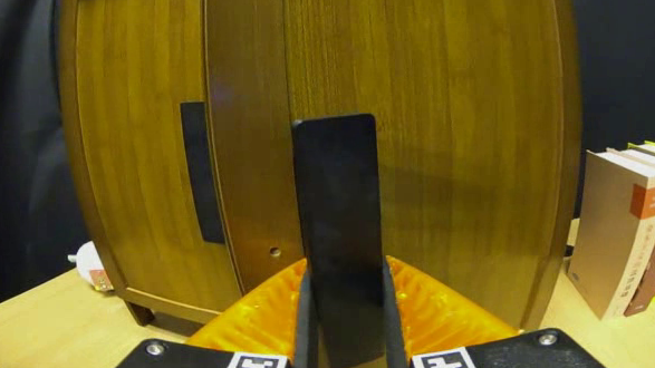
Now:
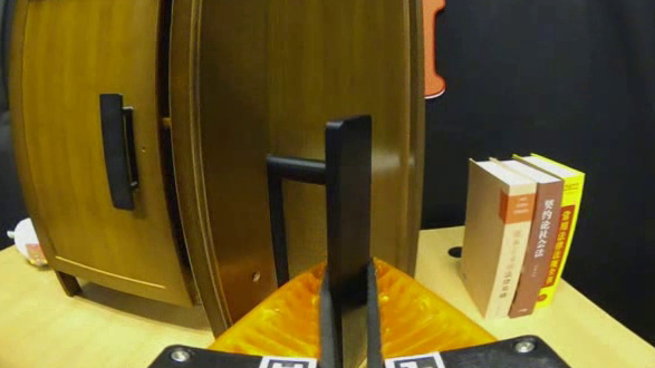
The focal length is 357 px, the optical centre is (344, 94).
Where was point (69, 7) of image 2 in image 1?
[129, 1]
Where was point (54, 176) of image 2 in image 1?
[119, 194]
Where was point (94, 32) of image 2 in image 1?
[165, 26]
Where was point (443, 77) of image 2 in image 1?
hidden
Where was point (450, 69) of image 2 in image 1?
hidden
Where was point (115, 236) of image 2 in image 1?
[202, 268]
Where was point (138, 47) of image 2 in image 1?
hidden
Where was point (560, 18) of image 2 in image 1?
out of view
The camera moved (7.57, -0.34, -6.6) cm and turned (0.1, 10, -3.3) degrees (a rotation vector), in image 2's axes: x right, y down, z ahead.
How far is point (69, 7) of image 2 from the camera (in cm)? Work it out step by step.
In image 1: (129, 1)
Lens distortion: too large to triangulate
Depth ≈ 34.2 cm
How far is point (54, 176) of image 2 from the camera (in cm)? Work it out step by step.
In image 1: (119, 194)
Lens distortion: too large to triangulate
Depth ≈ 35.7 cm
